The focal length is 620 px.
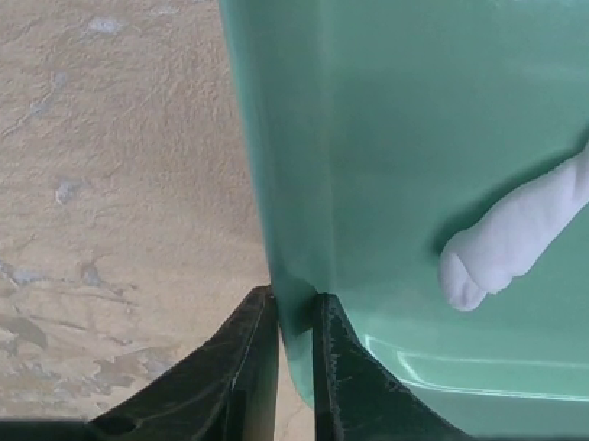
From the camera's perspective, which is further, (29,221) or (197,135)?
(29,221)

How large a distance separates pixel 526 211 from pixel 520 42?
4.0cm

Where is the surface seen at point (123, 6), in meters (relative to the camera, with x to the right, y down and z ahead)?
(-0.031, -0.039, 0.115)

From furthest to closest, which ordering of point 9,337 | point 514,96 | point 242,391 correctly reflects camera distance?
point 9,337 → point 514,96 → point 242,391

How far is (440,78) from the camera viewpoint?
4.41 inches

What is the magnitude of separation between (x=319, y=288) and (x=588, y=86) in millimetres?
81

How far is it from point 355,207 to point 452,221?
0.022 meters

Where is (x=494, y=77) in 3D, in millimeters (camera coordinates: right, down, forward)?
(36, -26, 109)

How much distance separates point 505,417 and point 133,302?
0.377ft

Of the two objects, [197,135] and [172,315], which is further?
[172,315]

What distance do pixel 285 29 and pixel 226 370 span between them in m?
0.060

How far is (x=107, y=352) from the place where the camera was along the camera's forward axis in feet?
0.710

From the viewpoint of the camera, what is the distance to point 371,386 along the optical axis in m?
0.087

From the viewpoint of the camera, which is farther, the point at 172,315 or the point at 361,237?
the point at 172,315

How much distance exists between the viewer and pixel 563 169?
0.395ft

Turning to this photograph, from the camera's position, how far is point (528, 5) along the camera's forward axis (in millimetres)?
99

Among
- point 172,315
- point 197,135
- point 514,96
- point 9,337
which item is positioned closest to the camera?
point 514,96

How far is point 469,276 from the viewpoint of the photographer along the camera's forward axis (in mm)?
144

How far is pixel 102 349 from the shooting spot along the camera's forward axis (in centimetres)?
21.6

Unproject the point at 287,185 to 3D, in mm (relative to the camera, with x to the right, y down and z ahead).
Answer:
(-1, -8, 136)

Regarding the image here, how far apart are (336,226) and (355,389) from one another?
62mm

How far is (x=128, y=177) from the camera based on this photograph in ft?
0.488

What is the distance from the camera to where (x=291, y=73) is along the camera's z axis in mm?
117
